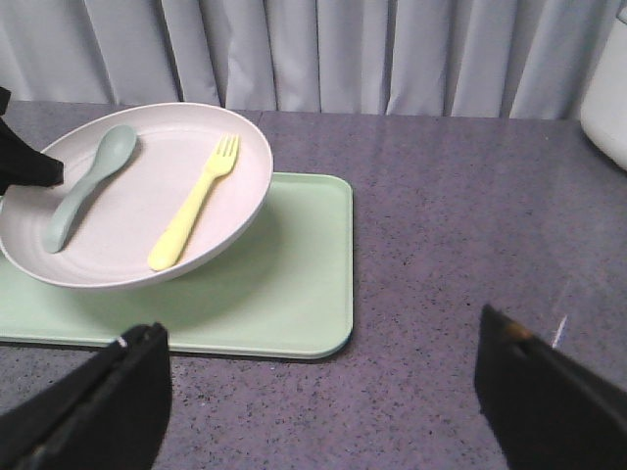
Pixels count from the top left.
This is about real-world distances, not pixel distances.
Judging from the image, how far is the point at (x=526, y=297) from the point at (x=399, y=403)?
Answer:
Around 16.6 cm.
How much distance separates the camera from the point at (x=303, y=313)?
Answer:
Estimated at 40.0 cm.
What's the camera's distance to the point at (x=399, y=403)?
Answer:
I'd say 33.6 cm.
So how far away from us is the point at (x=215, y=278) in this picture?
Answer:
The camera is 43.2 cm from the point at (x=215, y=278).
When you look at this picture and think about how far things are from the camera, which would you say is nearer, the point at (x=24, y=20) or the point at (x=526, y=297)?
Answer:
Closer: the point at (x=526, y=297)
Which would the camera see as farther away: the point at (x=506, y=68) or the point at (x=618, y=431)?
Answer:
the point at (x=506, y=68)
Can you measure the point at (x=24, y=20) to the point at (x=618, y=431)?
Answer:
That's roughly 84.2 cm.
What's the straight distance from the point at (x=303, y=313) over to the point at (x=506, y=68)?
Answer:
Somewhere around 51.0 cm.
